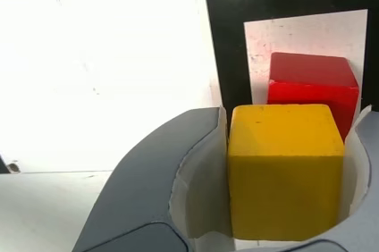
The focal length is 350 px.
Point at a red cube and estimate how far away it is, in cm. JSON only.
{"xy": [313, 88], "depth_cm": 15.1}
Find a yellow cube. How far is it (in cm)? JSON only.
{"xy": [284, 170], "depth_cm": 11.3}
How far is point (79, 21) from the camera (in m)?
0.19
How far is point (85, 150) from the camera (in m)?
0.24
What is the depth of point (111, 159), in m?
0.24
